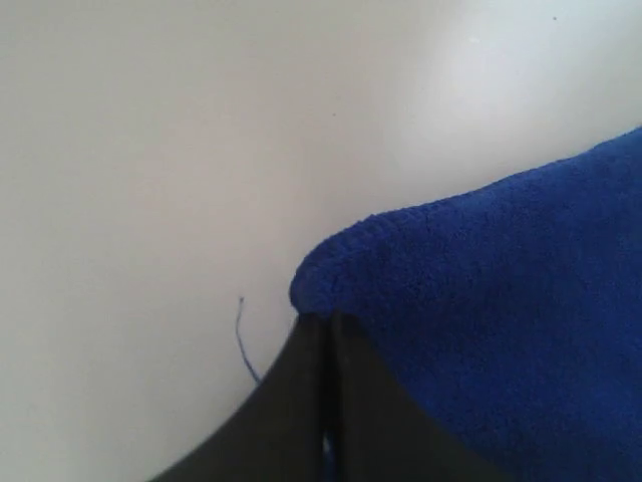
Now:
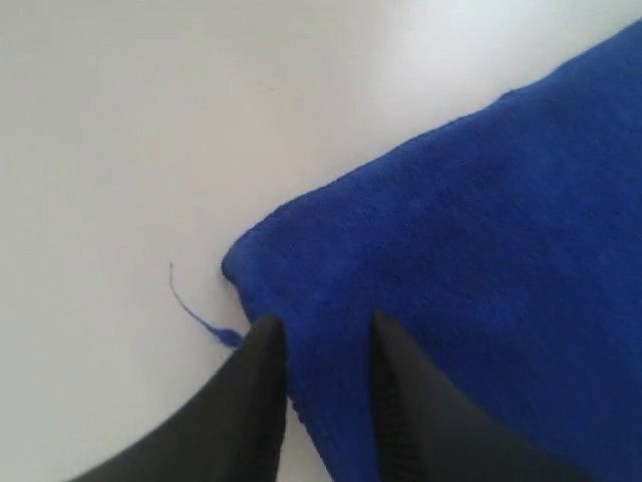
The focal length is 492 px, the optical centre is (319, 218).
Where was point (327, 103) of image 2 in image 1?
[392, 140]
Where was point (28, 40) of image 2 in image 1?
[74, 44]
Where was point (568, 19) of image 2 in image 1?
out of view
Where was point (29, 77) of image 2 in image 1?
[70, 83]
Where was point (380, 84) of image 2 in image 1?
[452, 125]
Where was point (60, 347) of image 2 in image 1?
[65, 395]
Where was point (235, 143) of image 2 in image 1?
[288, 174]
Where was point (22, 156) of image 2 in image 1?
[51, 167]
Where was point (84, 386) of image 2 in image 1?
[88, 446]
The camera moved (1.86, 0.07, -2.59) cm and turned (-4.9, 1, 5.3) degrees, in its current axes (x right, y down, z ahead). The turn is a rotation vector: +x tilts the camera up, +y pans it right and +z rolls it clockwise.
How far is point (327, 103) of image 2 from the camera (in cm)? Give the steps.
Same point in image 1: (392, 140)
Lens distortion: small
With the camera's turn undone = (392, 140) rotated by (4.9, -1, -5.3) degrees = (375, 90)
Disparity in x = 375 - 327 = 48 px
Pixels from centre = 375 - 319 = 56 px
Depth = (focal length * move right - pixels from centre * move ahead) / disparity = (492 * 1.86 - 56 * (-2.59)) / 48 = (915.12 - (-145.04)) / 48 = 1060.16 / 48 = 22.1 cm
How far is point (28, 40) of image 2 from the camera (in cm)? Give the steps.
Same point in image 1: (74, 44)
Lens distortion: small
With the camera's turn undone = (74, 44) rotated by (4.9, -1, -5.3) degrees = (37, 18)
Disparity in y = 18 - 40 = -22 px
Pixels from centre = 18 - 218 = -200 px
Depth = (focal length * move down - pixels from centre * move ahead) / disparity = (492 * 0.07 - (-200) * (-2.59)) / (-22) = (34.44 - 518) / (-22) = -483.56 / (-22) = 22.0 cm
